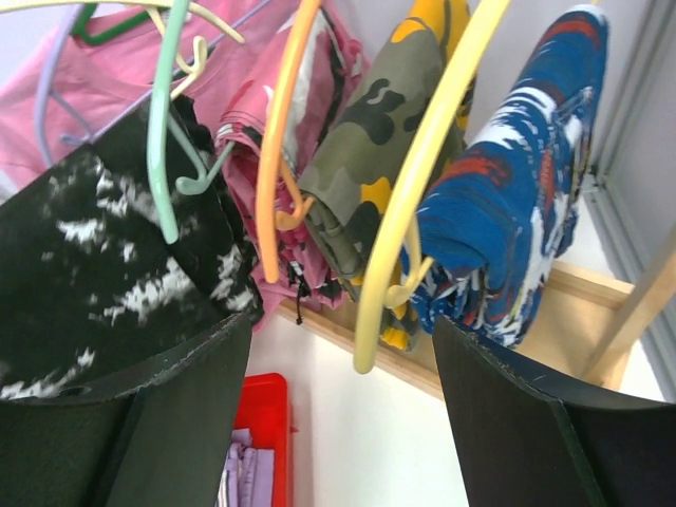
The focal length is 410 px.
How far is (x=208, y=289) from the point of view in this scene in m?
0.389

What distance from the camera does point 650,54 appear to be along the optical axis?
1.865 feet

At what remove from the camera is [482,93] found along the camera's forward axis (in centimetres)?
66.1

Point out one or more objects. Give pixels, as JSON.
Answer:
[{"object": "yellow hanger", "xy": [423, 180]}]

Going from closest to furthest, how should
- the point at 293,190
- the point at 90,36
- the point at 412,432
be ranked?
the point at 293,190
the point at 90,36
the point at 412,432

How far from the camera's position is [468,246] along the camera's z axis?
0.222 meters

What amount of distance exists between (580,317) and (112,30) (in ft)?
2.122

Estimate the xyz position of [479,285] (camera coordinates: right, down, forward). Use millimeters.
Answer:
(106, 25, 315)

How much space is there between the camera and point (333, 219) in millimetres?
303

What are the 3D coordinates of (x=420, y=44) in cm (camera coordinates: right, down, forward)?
(6.7, -17.3, 34.2)

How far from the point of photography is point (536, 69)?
281 mm

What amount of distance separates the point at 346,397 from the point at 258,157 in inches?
14.43

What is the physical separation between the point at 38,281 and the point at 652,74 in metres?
0.766

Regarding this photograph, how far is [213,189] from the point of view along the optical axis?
360 millimetres

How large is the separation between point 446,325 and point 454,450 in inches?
17.61

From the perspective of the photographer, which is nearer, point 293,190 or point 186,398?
point 186,398

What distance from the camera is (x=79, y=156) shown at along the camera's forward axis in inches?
10.95

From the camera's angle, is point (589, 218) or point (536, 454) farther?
point (589, 218)
